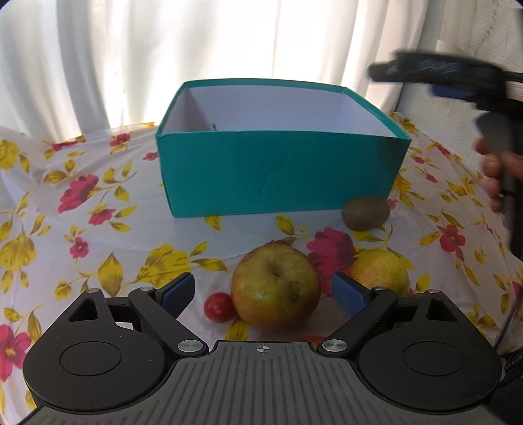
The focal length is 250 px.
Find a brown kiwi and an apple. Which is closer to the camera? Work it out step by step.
Brown kiwi: pixel (366, 213), depth ≈ 26.4 cm
Apple: pixel (275, 286), depth ≈ 16.4 cm
Depths: 16.4 < 26.4
Answer: apple
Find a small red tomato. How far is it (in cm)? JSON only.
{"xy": [220, 307], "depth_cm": 18.9}
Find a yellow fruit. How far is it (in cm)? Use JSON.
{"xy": [381, 270], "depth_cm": 18.5}
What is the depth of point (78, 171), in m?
0.32
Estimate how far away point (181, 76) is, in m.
0.40
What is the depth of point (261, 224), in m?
0.28
